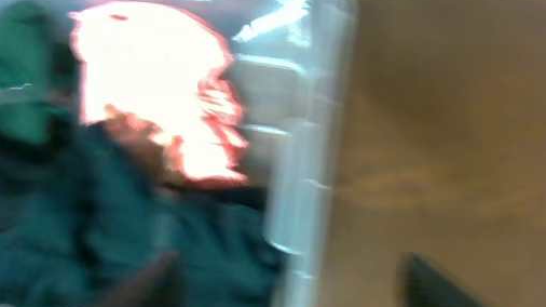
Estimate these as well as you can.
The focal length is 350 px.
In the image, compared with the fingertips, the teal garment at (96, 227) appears higher.
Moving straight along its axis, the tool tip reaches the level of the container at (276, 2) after 32.3 cm.
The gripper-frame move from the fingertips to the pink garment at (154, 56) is 10.7 cm left, 2.4 cm up and 20.9 cm forward.
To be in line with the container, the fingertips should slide 1.5 cm left.
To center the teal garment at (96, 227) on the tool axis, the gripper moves 14.0 cm left and 8.3 cm down.
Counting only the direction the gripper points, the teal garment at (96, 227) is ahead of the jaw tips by 13.2 cm.
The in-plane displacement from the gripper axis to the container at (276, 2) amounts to 1.5 cm left and 6.0 cm up.
